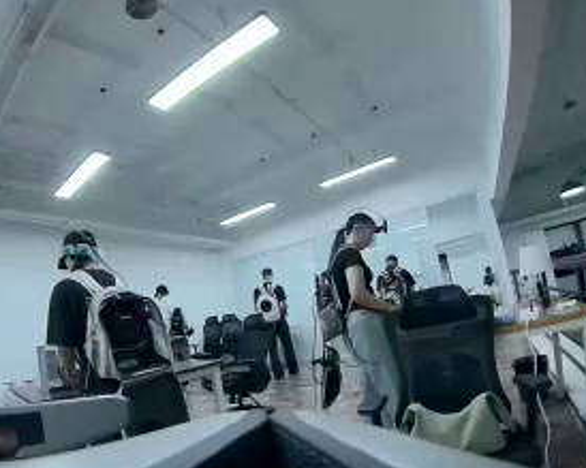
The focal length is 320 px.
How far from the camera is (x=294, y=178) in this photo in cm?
617.0

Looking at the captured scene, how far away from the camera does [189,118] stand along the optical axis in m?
4.077

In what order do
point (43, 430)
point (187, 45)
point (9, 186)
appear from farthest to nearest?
1. point (9, 186)
2. point (187, 45)
3. point (43, 430)

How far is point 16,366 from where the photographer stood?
10.814 feet

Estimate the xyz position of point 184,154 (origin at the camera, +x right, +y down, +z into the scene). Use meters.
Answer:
(-1.715, -1.286, 4.945)

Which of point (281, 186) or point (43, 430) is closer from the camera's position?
point (43, 430)

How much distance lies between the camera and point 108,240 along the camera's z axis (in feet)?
16.339

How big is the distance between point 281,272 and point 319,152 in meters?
2.215

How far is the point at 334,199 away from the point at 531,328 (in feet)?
15.610

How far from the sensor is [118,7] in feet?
7.398

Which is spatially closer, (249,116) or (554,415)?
(554,415)

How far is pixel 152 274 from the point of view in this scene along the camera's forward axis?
17.739ft

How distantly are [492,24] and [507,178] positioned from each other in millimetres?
2668

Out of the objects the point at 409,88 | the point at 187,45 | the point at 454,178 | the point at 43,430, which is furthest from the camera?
the point at 454,178

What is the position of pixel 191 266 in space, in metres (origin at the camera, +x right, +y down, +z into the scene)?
(-1.968, 0.615, 6.032)

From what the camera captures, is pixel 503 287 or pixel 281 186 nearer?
pixel 503 287

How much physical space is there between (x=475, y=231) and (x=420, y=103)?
225.2 cm

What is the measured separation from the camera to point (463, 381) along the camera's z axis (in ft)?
3.983

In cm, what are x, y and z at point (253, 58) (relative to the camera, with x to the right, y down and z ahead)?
(-41.6, -194.8, 334.1)

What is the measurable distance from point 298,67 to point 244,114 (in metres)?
1.038

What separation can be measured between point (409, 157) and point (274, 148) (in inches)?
90.80

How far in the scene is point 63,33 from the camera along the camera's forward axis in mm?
2270

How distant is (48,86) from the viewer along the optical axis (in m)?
2.789
